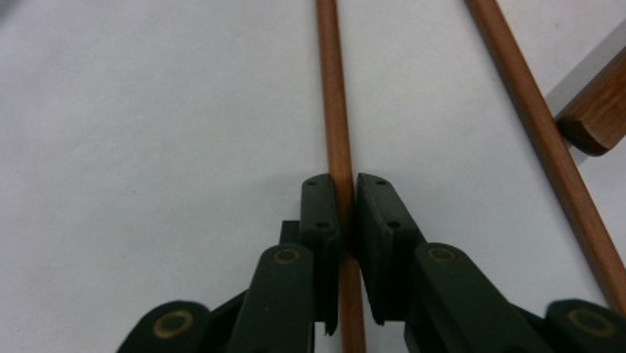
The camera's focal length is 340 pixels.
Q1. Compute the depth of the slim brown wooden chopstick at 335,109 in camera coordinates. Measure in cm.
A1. That's 10.4 centimetres.

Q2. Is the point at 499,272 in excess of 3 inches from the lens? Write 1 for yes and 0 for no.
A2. 1

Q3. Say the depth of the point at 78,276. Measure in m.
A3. About 0.108 metres.

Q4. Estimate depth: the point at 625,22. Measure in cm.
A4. Estimated at 10.5 centimetres.

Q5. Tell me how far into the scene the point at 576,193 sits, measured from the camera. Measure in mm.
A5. 105 millimetres, roughly.

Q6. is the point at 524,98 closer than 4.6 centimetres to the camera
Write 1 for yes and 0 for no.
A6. 0

